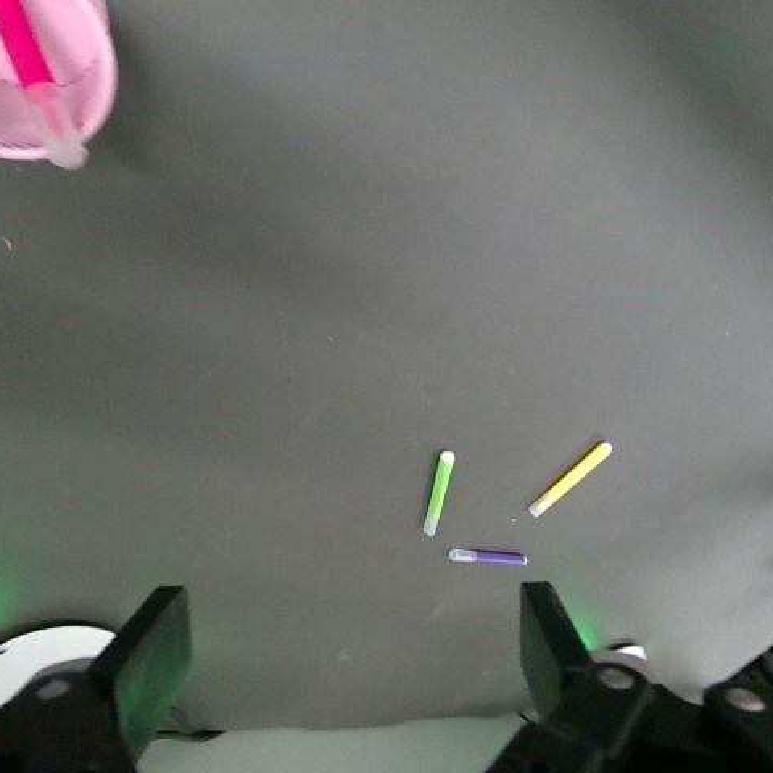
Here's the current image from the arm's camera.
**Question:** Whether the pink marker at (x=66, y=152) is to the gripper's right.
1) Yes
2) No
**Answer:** 2

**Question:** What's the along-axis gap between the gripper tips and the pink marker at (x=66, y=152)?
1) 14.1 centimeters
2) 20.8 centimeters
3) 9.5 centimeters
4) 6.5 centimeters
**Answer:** 1

